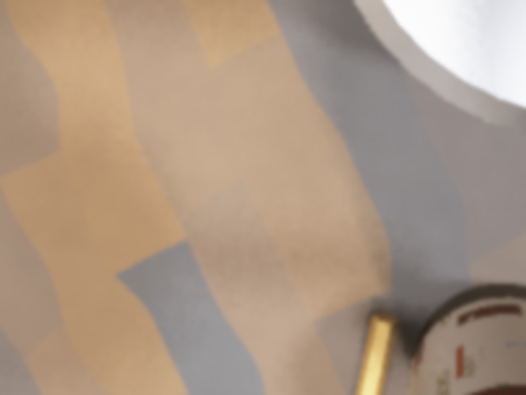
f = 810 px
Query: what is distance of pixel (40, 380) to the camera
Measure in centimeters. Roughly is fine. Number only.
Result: 26
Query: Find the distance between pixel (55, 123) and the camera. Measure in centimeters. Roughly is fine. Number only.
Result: 24
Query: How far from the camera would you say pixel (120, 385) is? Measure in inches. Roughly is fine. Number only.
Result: 10
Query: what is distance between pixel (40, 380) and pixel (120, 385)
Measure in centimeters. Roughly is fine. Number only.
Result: 3
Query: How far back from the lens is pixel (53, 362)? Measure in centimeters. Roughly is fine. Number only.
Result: 26
